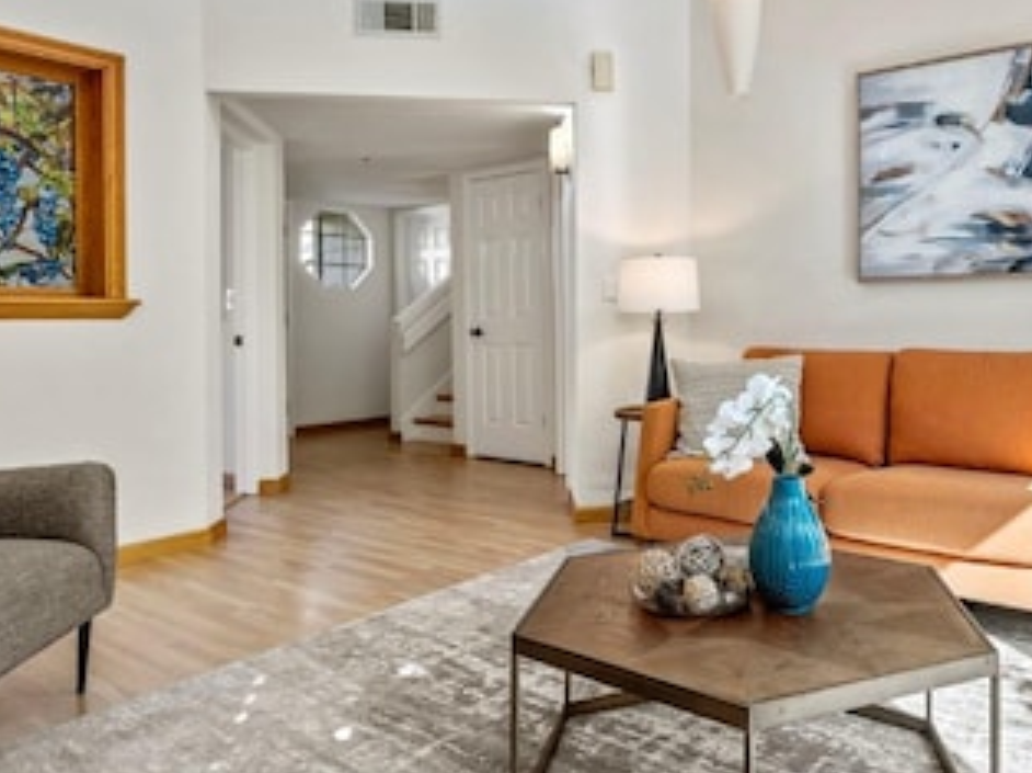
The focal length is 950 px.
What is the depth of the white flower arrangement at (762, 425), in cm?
190.9
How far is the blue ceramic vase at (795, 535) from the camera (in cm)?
188.9
